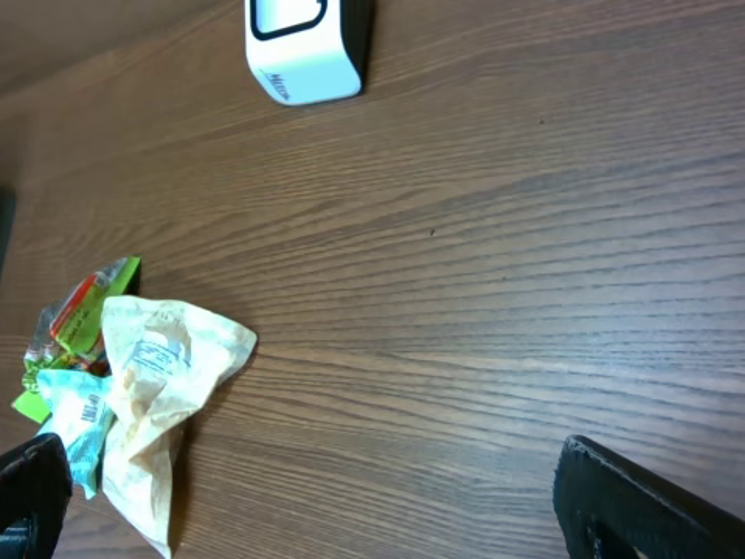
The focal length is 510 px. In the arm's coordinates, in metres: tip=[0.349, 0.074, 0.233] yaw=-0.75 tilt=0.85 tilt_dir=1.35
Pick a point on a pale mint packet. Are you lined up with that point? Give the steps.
Pale mint packet: pixel (73, 390)
Going straight down, the gripper lands at: (515, 435)
Offset right in the image ≈ -0.345 m
Offset up in the image ≈ 0.031 m
Image right, in the arm's axes = (cos(yaw), sin(yaw)) = (cos(-0.75), sin(-0.75)) = (0.732, -0.682)
Image up, in the arm's axes = (-sin(yaw), cos(yaw)) = (0.682, 0.732)
Move = offset right × image right + offset up × image up = -0.345 × (0.732, -0.682) + 0.031 × (0.682, 0.732) = (-0.231, 0.258) m
New position = tip + move = (0.349, 0.074) + (-0.231, 0.258) = (0.118, 0.332) m
Length of the move = √((-0.231)² + 0.258²) = 0.346 m
Lined up (within 0.02 m)? 0.346 ≥ 0.02, so no
